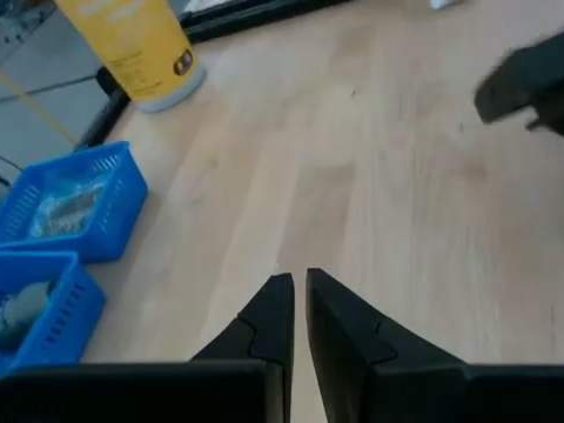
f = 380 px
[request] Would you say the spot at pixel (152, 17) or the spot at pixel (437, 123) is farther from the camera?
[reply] spot at pixel (152, 17)
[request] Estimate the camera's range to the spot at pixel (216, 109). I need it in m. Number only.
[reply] 0.442
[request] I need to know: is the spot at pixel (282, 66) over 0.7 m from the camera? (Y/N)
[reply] N
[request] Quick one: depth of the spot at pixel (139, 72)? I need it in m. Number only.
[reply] 0.446
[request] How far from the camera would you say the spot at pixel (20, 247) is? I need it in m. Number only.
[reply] 0.317
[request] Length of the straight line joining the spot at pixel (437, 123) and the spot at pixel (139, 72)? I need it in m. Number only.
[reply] 0.339
